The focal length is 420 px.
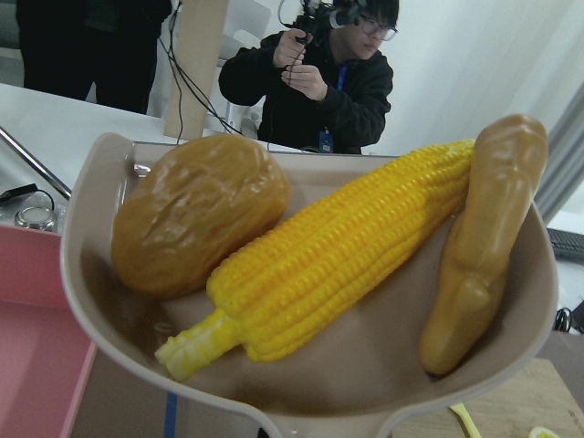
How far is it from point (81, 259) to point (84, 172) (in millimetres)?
49

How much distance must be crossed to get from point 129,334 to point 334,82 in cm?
134.3

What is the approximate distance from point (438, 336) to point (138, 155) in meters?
0.195

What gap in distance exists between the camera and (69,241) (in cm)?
18.8

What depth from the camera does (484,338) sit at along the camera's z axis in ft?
0.626

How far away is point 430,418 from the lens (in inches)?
19.50

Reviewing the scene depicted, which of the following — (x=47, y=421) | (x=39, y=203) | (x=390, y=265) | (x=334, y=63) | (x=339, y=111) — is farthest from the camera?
(x=334, y=63)

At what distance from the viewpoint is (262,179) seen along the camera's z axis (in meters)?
0.192

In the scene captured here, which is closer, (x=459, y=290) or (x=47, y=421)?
(x=459, y=290)

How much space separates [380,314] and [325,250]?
6.3cm

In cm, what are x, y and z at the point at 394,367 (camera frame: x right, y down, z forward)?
(4.8, 6.9, 20.1)

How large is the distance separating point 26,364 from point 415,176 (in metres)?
0.410

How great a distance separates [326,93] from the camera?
3.955 ft

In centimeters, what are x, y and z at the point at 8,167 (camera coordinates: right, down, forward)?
(-50.5, -9.6, 75.3)

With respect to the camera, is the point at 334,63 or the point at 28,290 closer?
the point at 28,290

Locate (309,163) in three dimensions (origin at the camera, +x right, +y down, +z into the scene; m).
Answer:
(0.011, -0.037, 0.270)

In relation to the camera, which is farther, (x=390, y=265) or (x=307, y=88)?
(x=307, y=88)

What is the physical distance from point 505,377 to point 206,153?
6.07 inches

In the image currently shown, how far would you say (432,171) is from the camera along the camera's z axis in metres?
0.206

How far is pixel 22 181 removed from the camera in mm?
738

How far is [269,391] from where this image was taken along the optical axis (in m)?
0.190

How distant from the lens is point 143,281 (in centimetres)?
18.4

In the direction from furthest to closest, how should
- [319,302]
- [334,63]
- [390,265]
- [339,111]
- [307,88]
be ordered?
[334,63], [339,111], [307,88], [390,265], [319,302]
